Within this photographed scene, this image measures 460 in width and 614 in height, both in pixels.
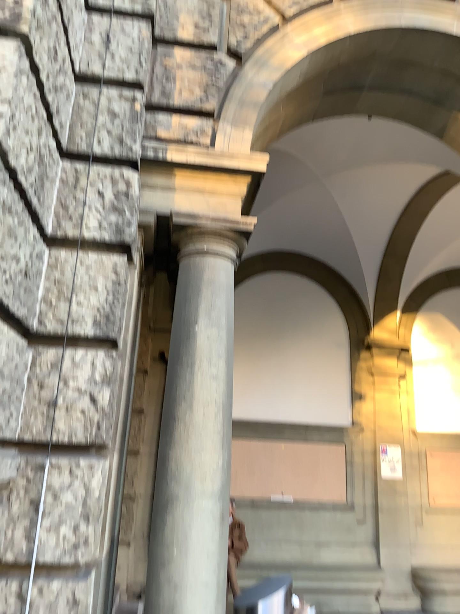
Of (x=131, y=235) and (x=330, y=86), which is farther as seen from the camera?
(x=330, y=86)

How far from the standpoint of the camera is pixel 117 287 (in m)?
2.69

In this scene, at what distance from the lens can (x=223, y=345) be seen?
2832mm

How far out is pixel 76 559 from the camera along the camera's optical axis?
2.22m

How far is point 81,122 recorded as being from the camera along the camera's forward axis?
2.85m

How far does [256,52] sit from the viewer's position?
3414mm

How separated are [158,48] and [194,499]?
2.68 m

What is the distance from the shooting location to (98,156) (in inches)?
110

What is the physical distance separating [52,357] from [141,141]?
51.7 inches

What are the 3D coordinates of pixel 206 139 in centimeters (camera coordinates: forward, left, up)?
(313, 14, 99)

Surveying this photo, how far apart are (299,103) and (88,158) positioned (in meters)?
2.14

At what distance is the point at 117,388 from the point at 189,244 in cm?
95

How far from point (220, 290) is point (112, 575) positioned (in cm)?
206

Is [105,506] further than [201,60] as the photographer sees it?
No

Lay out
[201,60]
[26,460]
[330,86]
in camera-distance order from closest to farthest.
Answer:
[26,460] → [201,60] → [330,86]

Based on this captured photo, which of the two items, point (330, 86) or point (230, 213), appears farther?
point (330, 86)

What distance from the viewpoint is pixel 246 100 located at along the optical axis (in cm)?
331

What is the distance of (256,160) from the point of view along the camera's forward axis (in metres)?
3.10

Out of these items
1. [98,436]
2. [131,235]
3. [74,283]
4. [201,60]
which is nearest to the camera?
[98,436]

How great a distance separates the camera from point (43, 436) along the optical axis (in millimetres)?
2322

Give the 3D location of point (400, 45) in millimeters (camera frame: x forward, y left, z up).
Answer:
(3795, -1272, 1894)

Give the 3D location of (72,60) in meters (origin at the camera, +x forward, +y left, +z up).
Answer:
(2.92, 0.90, 1.37)

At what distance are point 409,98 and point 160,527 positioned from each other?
12.9 feet
